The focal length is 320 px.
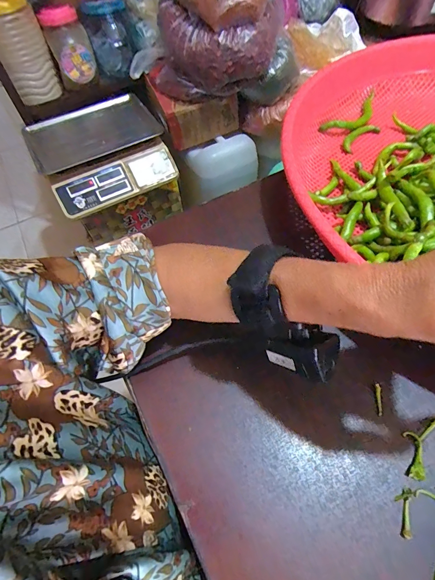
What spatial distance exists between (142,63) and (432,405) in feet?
3.56

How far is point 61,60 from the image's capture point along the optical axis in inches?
34.21

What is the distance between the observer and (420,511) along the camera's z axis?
0.754 feet

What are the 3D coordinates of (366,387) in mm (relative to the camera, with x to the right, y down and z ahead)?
(127, 83, 273)

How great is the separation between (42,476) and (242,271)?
0.16m

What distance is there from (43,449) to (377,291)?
7.97 inches

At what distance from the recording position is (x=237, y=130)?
3.240 ft

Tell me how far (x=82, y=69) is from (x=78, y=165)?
0.33 meters

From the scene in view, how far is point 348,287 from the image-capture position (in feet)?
0.53

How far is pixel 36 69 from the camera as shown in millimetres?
870

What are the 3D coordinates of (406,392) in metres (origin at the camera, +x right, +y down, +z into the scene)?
(0.161, 0.087, 0.271)

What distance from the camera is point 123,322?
235 mm

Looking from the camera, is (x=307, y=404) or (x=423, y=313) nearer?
(x=423, y=313)

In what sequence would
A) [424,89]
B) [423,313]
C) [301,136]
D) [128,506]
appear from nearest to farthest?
[423,313] → [128,506] → [301,136] → [424,89]

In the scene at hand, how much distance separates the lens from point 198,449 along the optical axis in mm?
256

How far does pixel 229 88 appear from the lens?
2.786ft

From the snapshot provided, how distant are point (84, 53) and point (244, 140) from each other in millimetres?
510

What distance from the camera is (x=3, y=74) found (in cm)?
83.9

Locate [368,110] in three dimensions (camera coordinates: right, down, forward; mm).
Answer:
(213, -253, 451)

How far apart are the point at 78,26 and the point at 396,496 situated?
3.672 feet

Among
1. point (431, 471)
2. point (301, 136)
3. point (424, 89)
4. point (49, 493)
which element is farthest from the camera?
point (424, 89)

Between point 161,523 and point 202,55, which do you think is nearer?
point 161,523

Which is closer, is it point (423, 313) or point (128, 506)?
point (423, 313)
